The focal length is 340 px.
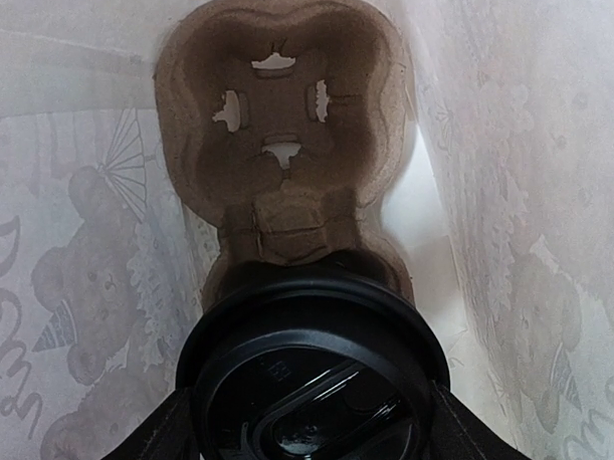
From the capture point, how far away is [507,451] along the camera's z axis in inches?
2.13

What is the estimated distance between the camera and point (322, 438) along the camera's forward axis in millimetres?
83

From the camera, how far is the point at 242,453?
8.3 centimetres

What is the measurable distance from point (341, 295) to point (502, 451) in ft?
0.181

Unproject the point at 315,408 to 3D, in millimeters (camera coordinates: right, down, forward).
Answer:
(2, 46, 81)

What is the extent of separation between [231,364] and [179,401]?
2.5 centimetres

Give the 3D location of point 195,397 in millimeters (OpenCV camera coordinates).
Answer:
(-30, 45, 81)

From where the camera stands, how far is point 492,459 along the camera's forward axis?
0.175 ft

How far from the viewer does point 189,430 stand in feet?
0.282

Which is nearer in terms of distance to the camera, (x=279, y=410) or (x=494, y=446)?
(x=494, y=446)

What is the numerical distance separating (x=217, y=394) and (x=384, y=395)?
4.3 cm

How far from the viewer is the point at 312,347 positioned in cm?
7.6

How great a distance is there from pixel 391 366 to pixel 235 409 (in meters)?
0.042

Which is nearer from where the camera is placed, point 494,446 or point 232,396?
point 494,446

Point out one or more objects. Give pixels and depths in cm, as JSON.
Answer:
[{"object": "takeout coffee", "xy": [310, 380], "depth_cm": 8.1}]

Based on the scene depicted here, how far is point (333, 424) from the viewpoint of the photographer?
8.2 cm

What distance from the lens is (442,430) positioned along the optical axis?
0.251 feet
